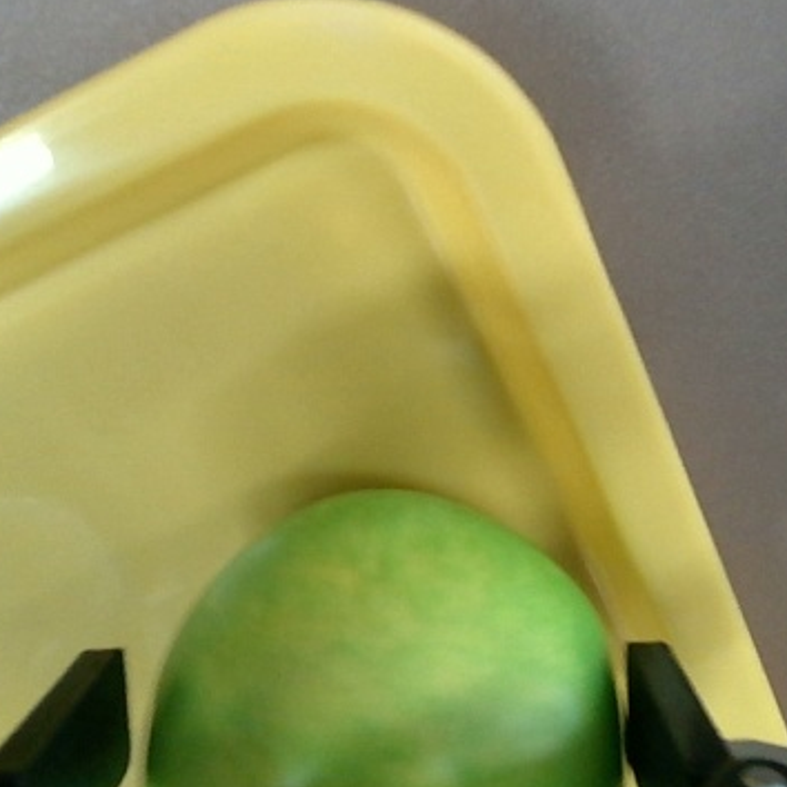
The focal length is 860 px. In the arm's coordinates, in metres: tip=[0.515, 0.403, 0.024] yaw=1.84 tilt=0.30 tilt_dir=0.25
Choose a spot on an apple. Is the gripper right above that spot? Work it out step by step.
Apple: pixel (387, 683)
Spot straight below the gripper: (383, 578)
Gap right in the picture ≈ 0.004 m
Gap up in the picture ≈ 0.028 m (measured in the arm's xy plane; from this camera angle, the point appears below the landing spot)
Picture right, in the arm's axes = (cos(yaw), sin(yaw)) = (cos(1.84), sin(1.84)) = (-0.266, 0.964)
Picture up, in the arm's axes = (-sin(yaw), cos(yaw)) = (-0.964, -0.266)
Move = gap right × picture right + gap up × picture up = 0.004 × (-0.266, 0.964) + 0.028 × (-0.964, -0.266) = (-0.028, -0.004) m
Goal = tip + move = (0.515, 0.403) + (-0.028, -0.004) = (0.487, 0.399) m
Length of the move = √((-0.028)² + (-0.004)²) = 0.028 m
Lined up (within 0.02 m)? 0.028 ≥ 0.02, so no
